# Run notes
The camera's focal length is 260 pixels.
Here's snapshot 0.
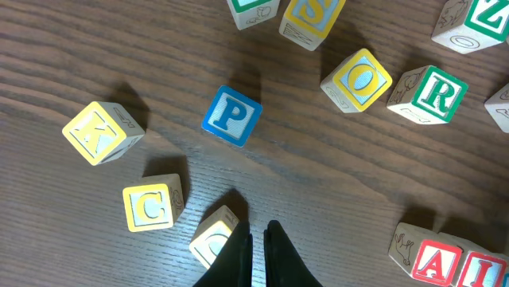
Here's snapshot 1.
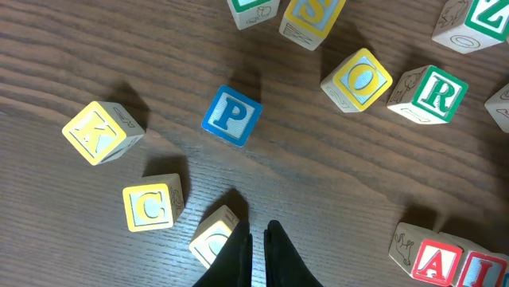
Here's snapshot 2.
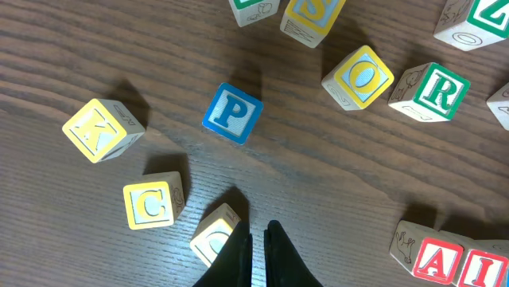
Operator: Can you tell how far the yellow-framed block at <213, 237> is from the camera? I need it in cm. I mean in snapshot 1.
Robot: 17.0 centimeters
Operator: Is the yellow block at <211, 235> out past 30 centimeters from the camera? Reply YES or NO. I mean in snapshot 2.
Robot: NO
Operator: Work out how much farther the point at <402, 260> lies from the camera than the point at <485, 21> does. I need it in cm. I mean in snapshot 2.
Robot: 2.6 centimeters
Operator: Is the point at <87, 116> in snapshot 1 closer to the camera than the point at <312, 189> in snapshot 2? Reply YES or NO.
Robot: YES
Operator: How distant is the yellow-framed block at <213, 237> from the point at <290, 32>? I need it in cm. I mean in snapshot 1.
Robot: 14.7 centimeters
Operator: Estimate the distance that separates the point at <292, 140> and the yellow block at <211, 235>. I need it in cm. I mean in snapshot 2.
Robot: 8.8 centimeters
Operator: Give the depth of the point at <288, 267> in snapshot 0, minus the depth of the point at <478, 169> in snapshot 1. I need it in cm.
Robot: -13.8 centimeters
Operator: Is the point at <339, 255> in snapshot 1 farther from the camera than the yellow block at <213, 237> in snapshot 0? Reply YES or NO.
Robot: YES
